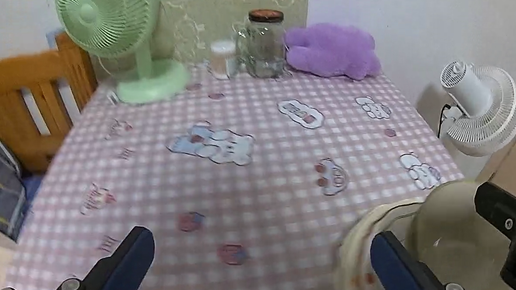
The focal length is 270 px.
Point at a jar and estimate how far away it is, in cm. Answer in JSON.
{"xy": [266, 44], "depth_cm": 51.3}
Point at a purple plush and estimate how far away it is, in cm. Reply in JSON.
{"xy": [333, 51], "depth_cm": 54.7}
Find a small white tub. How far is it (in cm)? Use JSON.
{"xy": [223, 60], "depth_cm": 52.8}
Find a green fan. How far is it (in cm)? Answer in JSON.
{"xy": [109, 14], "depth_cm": 32.6}
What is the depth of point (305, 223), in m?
0.31
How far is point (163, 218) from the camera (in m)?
0.31
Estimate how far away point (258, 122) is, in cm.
45.1
